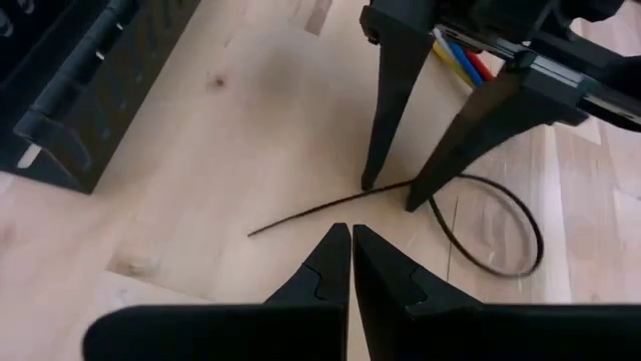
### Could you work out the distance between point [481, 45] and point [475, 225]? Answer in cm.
My estimate is 9.2 centimetres.

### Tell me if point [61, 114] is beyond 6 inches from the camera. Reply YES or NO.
NO.

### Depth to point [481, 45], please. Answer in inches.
Roughly 5.6 inches from the viewpoint.

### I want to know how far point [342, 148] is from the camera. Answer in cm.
It's about 17.0 centimetres away.

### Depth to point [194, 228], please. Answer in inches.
It's 5.2 inches away.

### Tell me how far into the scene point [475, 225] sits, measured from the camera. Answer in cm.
17.7 centimetres from the camera.

